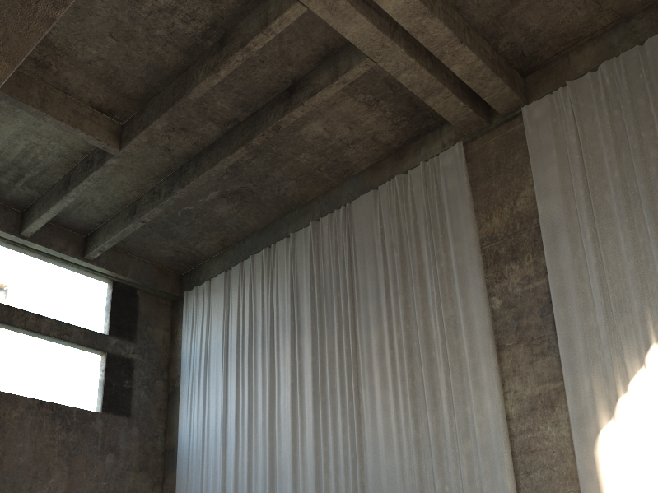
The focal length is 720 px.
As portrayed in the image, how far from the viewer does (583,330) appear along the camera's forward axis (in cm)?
964

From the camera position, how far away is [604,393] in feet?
30.2

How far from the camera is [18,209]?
1486 cm

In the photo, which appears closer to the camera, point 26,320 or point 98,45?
point 98,45

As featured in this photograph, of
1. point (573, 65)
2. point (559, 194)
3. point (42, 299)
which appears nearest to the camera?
point (559, 194)

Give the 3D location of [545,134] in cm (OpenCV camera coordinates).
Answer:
(324, -164, 1129)

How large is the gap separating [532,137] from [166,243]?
8383 mm

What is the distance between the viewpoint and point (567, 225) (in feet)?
34.2

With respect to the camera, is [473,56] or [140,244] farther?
[140,244]

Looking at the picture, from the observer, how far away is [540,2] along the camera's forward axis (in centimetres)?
1095

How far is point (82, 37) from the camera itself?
437 inches

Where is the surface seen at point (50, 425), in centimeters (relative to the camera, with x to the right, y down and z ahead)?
(-551, 351, 1384)

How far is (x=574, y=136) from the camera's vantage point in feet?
35.7

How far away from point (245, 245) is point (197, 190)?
2023 mm

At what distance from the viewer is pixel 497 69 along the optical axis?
11488 millimetres

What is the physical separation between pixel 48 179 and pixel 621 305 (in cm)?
1043

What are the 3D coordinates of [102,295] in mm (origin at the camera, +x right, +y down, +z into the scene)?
(-13252, 2833, 42059)

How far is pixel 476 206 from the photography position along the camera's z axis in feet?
39.2

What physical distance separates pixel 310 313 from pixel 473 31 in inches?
217

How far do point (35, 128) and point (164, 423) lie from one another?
269 inches

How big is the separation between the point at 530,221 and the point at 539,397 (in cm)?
271

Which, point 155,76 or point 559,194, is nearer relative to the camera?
point 559,194

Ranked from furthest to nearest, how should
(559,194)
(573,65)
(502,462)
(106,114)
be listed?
(106,114), (573,65), (559,194), (502,462)
